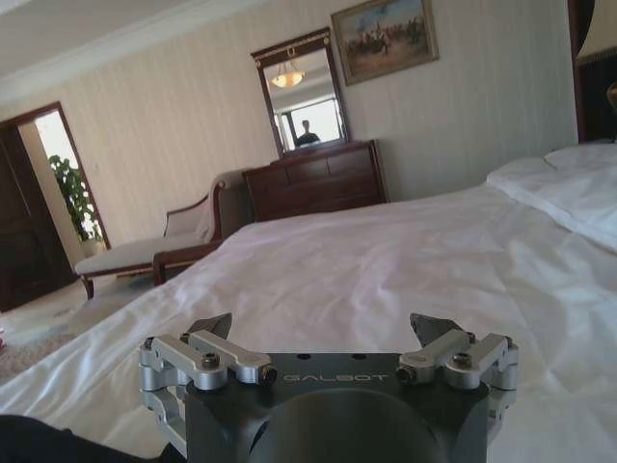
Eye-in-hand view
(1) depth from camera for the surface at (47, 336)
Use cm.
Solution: The surface at (47, 336) sits about 299.5 centimetres away.
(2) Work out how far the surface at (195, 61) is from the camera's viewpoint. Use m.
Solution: 3.692 metres.
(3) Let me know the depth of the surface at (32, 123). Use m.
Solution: 4.518 metres.
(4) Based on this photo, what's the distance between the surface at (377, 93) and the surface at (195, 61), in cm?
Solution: roughly 181.4 centimetres
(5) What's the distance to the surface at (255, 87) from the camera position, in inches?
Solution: Estimated at 141.8 inches.
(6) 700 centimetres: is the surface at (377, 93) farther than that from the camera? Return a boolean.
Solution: False
